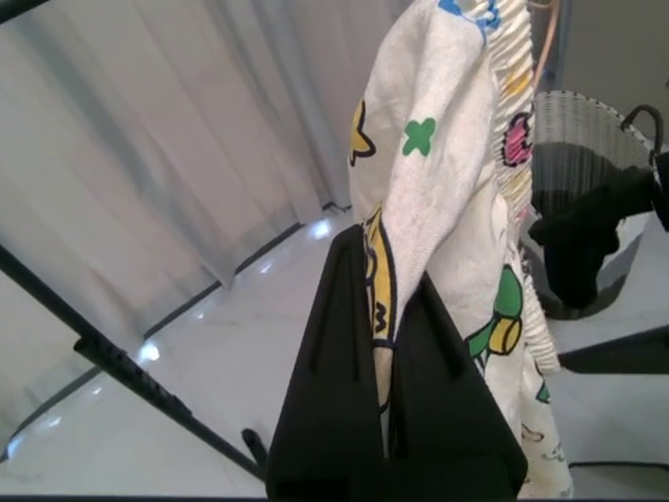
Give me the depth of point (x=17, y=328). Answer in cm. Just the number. 137.7
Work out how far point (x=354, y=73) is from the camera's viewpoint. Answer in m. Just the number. 1.606
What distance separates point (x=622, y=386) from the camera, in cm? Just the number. 107.4
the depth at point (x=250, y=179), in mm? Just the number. 1597
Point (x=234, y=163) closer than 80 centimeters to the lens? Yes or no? no
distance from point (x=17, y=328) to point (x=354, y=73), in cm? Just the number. 138.2
